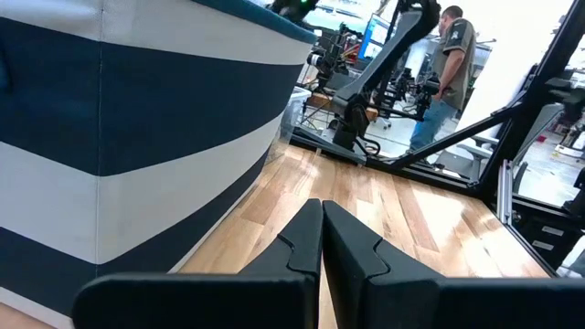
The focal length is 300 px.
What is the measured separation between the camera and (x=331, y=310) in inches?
11.94

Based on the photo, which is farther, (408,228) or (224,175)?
(408,228)

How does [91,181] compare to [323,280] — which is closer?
[91,181]

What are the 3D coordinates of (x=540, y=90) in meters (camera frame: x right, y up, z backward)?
(0.545, 0.171, -0.650)

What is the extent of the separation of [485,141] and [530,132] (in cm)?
9.1

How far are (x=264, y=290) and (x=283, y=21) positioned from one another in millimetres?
239

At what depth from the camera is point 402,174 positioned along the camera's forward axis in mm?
791

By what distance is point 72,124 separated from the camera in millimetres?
144

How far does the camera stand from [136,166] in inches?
6.68

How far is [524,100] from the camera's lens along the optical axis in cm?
66.5

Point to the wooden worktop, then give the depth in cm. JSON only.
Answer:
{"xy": [411, 224], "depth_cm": 54.7}

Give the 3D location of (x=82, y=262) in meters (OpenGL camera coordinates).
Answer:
(-0.134, -0.060, -0.185)

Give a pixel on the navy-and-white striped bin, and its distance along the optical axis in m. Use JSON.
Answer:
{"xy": [138, 119], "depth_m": 0.154}

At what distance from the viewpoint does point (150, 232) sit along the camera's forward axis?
0.22 metres

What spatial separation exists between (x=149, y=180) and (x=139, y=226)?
3.8 cm

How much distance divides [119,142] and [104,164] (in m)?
0.01

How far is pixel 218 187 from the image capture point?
1.011 ft

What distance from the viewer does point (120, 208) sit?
0.574ft

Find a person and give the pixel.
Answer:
[450, 63]

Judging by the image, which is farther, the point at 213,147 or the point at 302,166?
the point at 302,166
